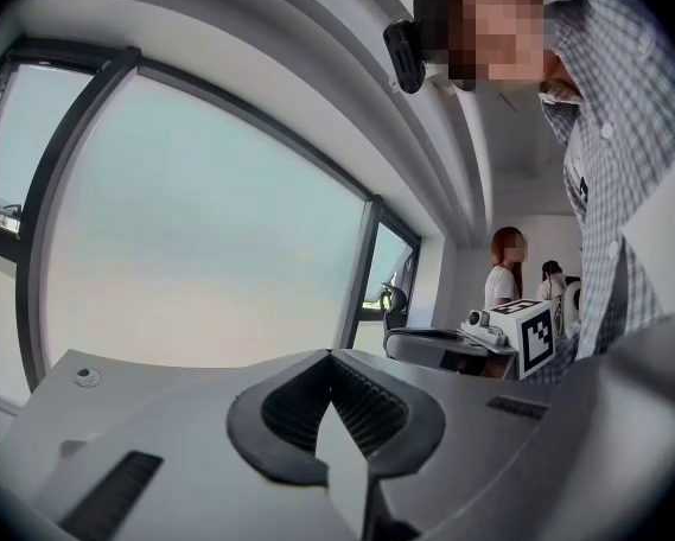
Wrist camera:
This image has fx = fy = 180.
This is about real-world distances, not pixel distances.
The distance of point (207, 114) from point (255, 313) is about 36 in.
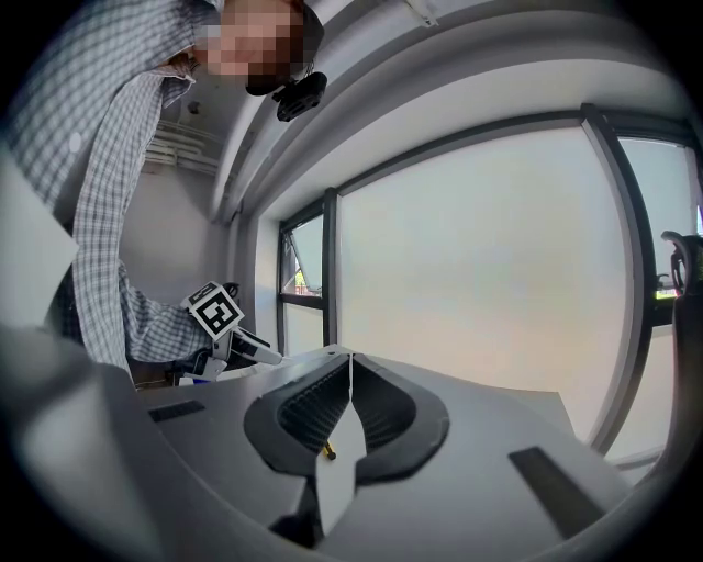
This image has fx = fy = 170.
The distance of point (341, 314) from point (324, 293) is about 7 in.
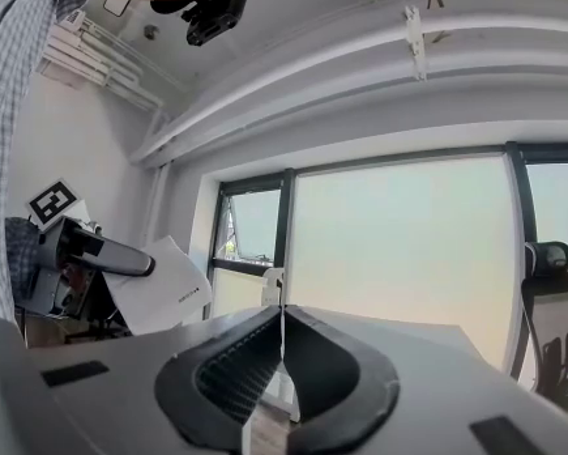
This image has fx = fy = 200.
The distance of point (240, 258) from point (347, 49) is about 69 in.
